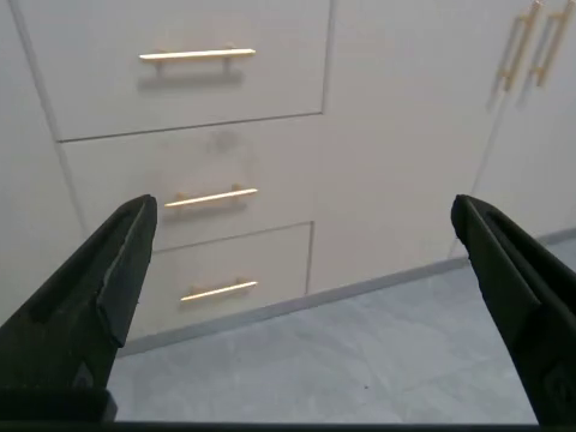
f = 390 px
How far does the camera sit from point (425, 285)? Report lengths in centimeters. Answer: about 107.6 cm
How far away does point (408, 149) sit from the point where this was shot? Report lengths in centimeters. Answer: about 79.8 cm
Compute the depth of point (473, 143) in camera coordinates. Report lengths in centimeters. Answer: about 85.7 cm
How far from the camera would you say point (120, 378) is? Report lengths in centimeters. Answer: about 81.7 cm
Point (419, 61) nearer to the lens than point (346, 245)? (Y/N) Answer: Y
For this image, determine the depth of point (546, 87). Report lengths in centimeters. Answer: about 83.4 cm
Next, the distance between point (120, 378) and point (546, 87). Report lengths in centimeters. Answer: about 108.8 cm
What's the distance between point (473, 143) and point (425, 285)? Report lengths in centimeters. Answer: about 40.9 cm
